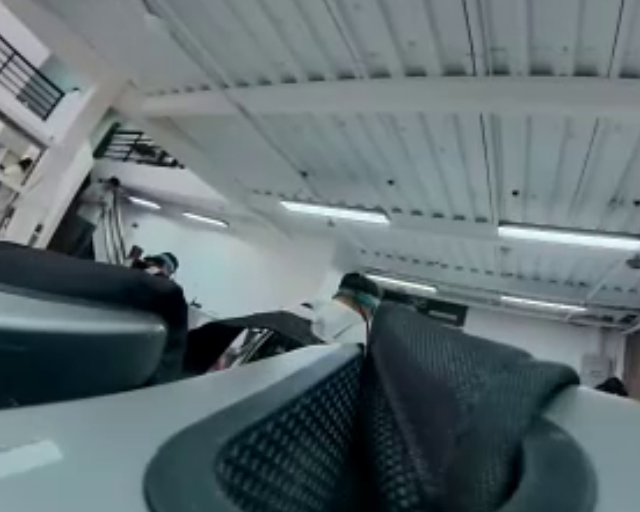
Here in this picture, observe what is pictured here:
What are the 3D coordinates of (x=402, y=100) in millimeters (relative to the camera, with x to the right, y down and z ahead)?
(477, -913, 1877)

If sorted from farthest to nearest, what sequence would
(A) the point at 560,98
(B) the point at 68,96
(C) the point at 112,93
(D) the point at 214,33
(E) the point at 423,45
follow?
1. (B) the point at 68,96
2. (C) the point at 112,93
3. (D) the point at 214,33
4. (E) the point at 423,45
5. (A) the point at 560,98

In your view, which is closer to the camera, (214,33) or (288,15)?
(288,15)

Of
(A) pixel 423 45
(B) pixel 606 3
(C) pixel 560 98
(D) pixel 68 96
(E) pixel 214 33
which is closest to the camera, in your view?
(B) pixel 606 3

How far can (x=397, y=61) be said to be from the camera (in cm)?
182.2

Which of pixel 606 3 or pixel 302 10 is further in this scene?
pixel 302 10

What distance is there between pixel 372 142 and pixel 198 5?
1.703 meters

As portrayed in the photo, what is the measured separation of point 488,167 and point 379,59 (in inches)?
51.40

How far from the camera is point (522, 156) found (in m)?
2.222

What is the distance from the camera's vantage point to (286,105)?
2352 mm

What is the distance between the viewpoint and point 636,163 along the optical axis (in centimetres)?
177.1

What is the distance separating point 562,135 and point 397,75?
118.2 centimetres

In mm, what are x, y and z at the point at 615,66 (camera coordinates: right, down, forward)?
(1493, -905, 1201)

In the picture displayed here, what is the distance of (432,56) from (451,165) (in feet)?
3.872

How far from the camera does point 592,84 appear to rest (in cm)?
131.5

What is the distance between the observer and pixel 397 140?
2.618 metres

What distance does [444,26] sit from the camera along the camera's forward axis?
145.9cm

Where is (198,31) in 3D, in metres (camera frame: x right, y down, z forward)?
(-0.947, -1.576, 2.172)

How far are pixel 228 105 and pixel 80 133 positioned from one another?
5.352 feet

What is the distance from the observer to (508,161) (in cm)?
233.3

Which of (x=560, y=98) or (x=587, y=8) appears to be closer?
(x=587, y=8)

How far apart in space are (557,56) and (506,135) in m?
0.769

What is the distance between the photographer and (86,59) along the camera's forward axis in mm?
2894
